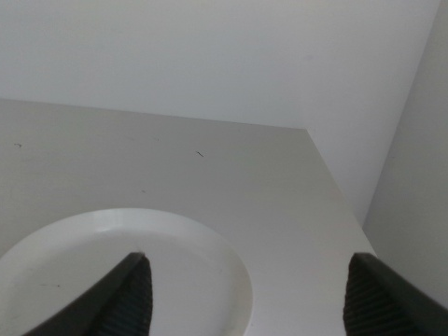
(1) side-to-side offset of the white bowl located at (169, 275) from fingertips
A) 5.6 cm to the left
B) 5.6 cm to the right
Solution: A
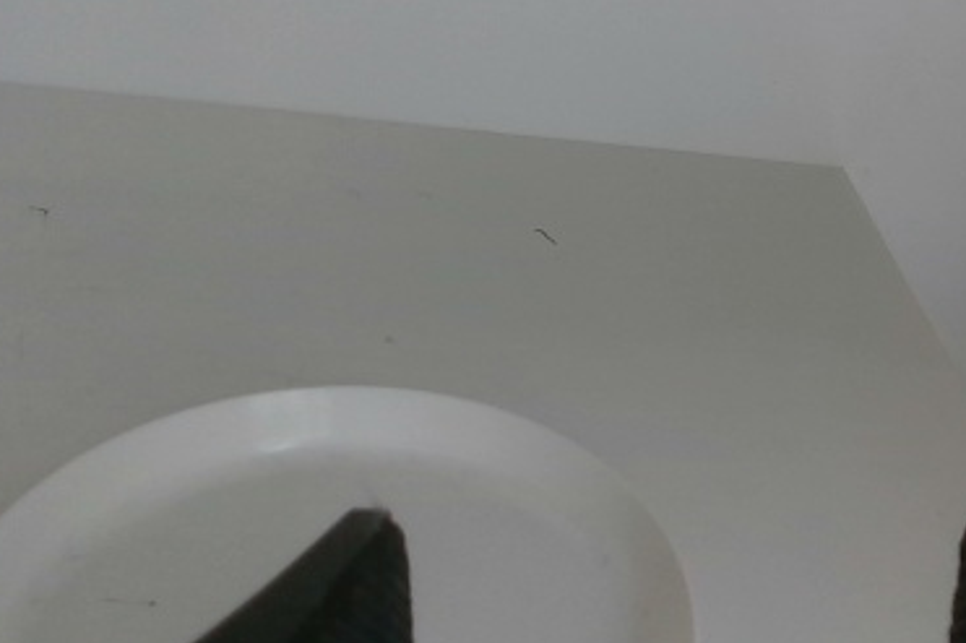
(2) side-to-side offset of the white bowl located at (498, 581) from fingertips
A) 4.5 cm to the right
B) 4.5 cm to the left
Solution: B
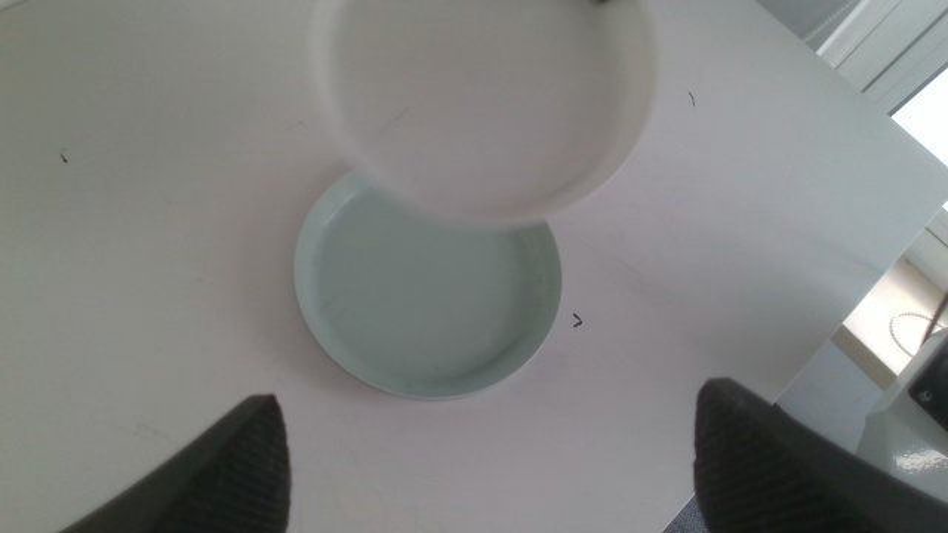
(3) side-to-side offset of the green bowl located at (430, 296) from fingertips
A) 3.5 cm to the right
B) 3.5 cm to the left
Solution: B
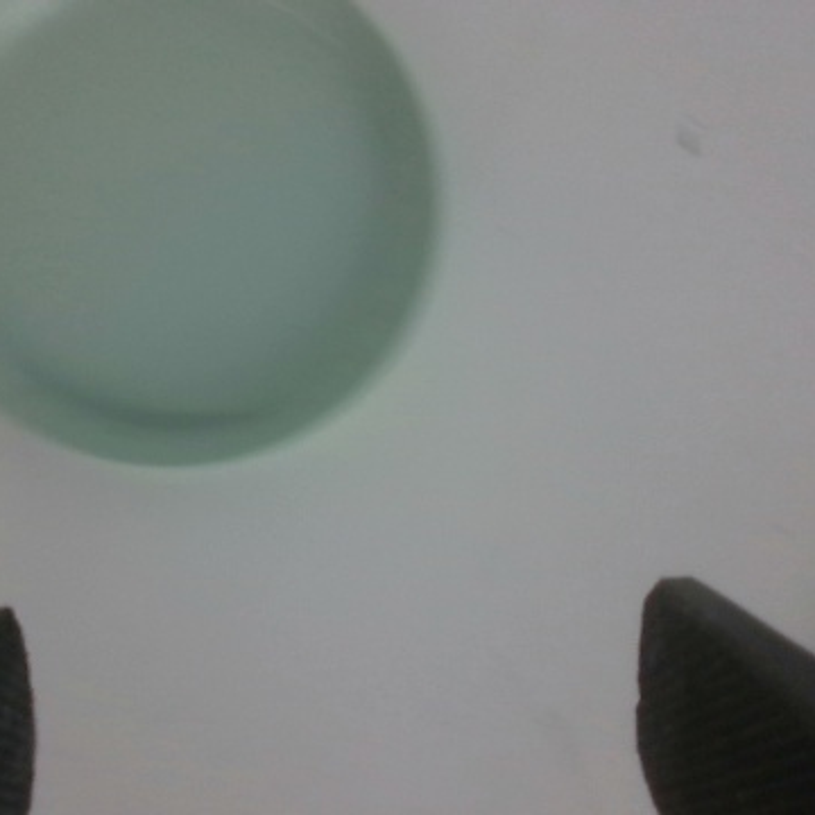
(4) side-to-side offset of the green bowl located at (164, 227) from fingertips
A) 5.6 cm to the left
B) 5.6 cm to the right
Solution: A
